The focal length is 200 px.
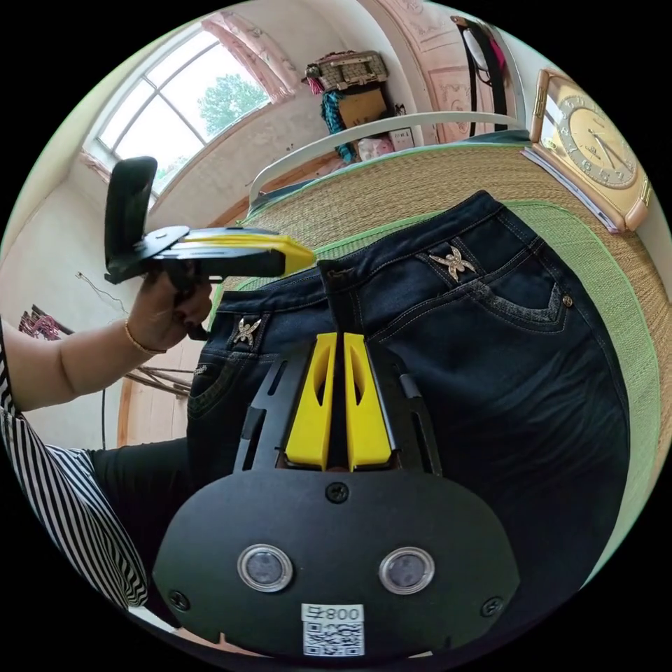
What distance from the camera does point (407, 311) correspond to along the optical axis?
0.410 feet

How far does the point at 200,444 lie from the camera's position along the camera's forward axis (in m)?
0.146

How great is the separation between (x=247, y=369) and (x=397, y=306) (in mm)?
130

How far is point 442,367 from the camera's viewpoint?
0.108 metres

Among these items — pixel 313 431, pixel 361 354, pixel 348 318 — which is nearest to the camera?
pixel 313 431

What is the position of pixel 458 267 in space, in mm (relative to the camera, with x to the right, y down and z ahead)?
(91, -57, 126)

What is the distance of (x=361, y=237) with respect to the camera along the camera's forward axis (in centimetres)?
17.9

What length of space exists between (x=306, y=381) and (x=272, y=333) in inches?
3.51

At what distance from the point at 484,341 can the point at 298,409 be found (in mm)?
114

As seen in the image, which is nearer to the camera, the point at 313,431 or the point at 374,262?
the point at 313,431

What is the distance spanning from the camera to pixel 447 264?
0.129 meters

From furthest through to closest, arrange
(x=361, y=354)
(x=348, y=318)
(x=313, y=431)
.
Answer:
(x=348, y=318)
(x=361, y=354)
(x=313, y=431)

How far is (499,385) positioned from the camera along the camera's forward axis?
3.52 inches

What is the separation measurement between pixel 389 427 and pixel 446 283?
109 mm

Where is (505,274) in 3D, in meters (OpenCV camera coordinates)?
(0.125, -0.052, 0.110)

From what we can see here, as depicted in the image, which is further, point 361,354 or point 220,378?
point 220,378

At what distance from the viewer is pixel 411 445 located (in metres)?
0.061

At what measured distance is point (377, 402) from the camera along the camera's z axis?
0.078 metres

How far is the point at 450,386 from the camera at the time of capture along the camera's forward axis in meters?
0.100

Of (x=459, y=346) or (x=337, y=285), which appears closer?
(x=459, y=346)

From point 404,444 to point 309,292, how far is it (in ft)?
0.438

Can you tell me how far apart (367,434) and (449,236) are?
6.46 inches

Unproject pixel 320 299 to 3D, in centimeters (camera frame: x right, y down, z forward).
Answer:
(-1.3, -3.4, 15.4)
